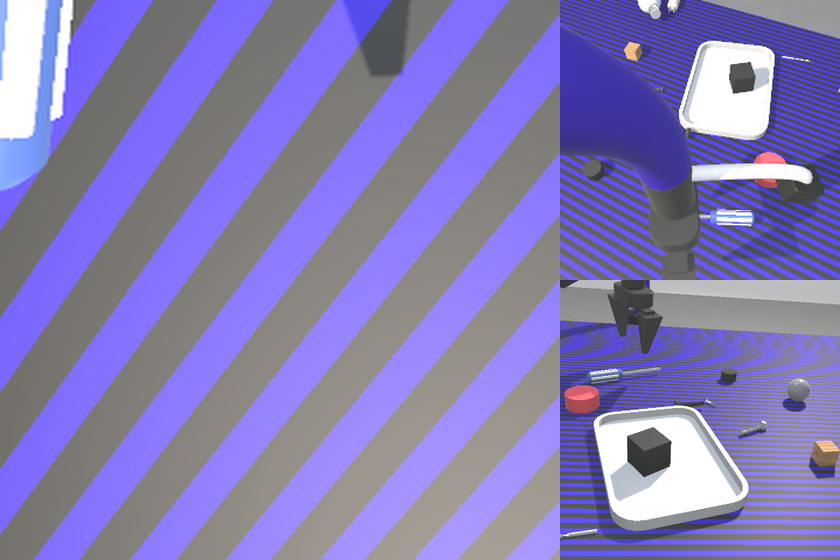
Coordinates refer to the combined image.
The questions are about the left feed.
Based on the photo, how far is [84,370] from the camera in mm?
213

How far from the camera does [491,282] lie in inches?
8.25

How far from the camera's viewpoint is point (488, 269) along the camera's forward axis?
0.684ft

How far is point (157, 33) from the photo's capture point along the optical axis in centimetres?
18.5

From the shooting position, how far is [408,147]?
19.6 centimetres
